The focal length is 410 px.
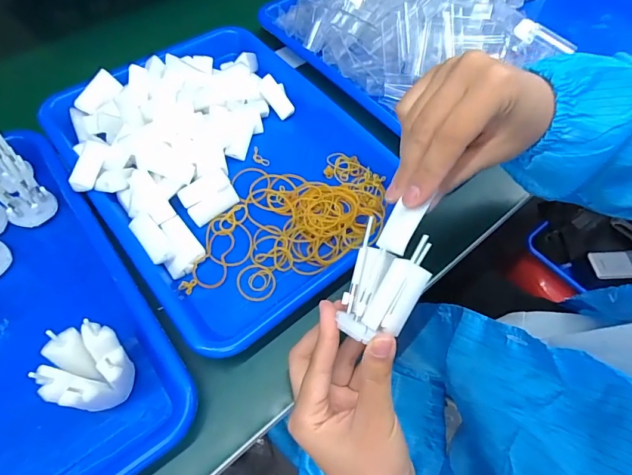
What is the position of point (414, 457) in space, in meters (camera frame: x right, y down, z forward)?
(0.101, 0.224, 0.415)

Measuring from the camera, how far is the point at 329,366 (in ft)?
0.826

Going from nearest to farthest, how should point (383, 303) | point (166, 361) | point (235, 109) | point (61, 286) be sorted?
1. point (383, 303)
2. point (166, 361)
3. point (61, 286)
4. point (235, 109)

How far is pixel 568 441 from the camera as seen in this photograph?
244mm

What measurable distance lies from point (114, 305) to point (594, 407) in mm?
340

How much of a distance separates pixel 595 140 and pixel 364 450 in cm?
24.0

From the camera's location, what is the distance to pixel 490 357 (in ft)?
1.181

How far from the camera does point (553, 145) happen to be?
0.268m

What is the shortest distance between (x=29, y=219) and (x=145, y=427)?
210mm

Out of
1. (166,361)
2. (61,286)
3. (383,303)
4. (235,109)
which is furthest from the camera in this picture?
(235,109)

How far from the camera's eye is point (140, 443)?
0.911ft

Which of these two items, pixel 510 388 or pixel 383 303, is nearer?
pixel 383 303

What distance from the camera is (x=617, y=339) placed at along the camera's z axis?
27.7 centimetres

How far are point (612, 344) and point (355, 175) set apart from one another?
24.9 cm

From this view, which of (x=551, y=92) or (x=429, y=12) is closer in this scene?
(x=551, y=92)

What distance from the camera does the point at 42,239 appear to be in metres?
0.356

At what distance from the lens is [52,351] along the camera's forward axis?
256 mm

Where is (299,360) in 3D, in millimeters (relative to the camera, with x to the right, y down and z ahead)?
(-11, 84, 279)

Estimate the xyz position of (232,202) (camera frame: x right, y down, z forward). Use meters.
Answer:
(-0.078, -0.033, 0.384)

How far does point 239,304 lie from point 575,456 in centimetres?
24.6

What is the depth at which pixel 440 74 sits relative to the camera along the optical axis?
0.823 feet

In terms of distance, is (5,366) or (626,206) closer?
(5,366)

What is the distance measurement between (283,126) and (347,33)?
0.419 feet
